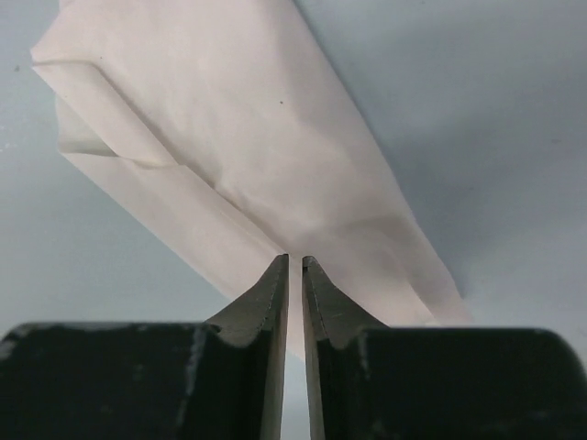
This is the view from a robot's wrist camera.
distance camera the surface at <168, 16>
About 13.6 centimeters
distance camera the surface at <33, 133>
About 16.1 centimeters
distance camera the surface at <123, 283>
About 18.8 centimeters
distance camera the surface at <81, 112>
About 15.2 centimeters
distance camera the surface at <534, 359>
About 3.2 centimeters
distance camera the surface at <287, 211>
About 15.9 centimeters
